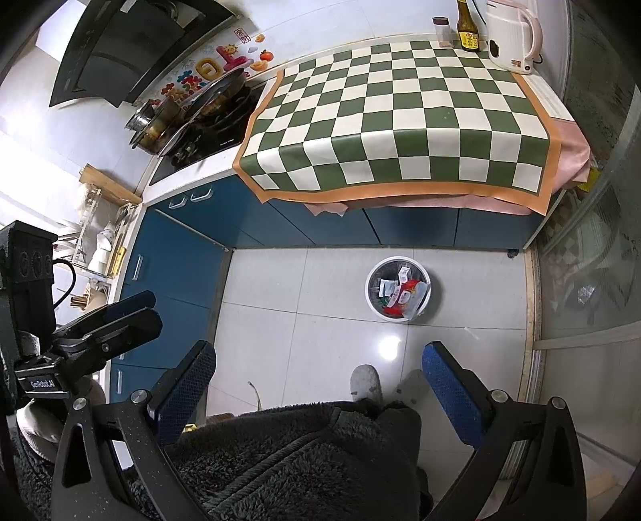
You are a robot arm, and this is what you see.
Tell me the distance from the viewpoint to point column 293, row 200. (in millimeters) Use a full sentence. In camera coordinates, point column 293, row 200 has a depth of 807 millimetres.
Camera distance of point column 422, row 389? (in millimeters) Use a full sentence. The scene depth at point column 422, row 389 is 1055 millimetres.
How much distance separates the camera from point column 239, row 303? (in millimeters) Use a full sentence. The image puts point column 239, row 303 at a depth of 1681 millimetres.
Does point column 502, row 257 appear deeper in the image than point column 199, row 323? nope
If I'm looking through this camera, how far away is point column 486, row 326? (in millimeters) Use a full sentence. In camera coordinates, point column 486, row 326 has a depth of 1019 millimetres.
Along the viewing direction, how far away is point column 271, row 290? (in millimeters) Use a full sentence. The z-distance from the camera to point column 271, row 290 is 1592 millimetres.
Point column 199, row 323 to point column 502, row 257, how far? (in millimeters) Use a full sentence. The real-world distance between point column 199, row 323 and point column 502, row 257 is approximately 1895 millimetres.
